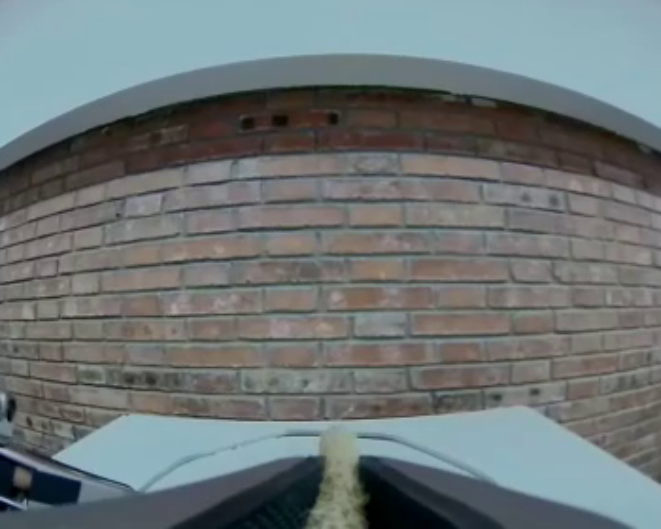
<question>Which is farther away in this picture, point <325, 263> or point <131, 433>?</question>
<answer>point <325, 263></answer>
